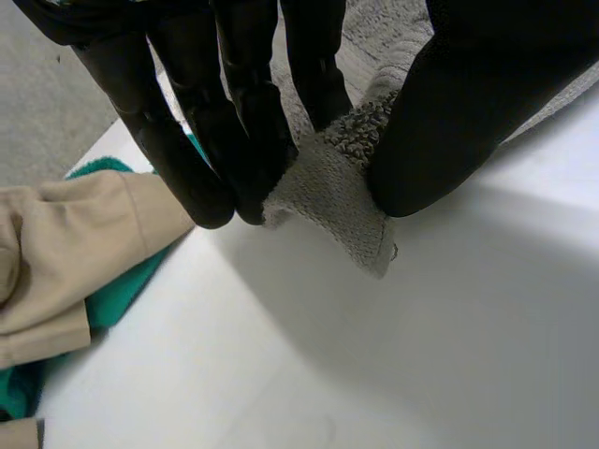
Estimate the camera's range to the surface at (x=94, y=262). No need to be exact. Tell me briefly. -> About 182 millimeters.
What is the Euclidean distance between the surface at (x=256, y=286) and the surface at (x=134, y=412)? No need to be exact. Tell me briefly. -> 74 millimeters
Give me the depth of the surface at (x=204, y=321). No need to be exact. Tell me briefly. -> The camera is 160 millimeters from the surface at (x=204, y=321).
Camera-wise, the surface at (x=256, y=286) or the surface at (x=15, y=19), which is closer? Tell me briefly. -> The surface at (x=256, y=286) is nearer.
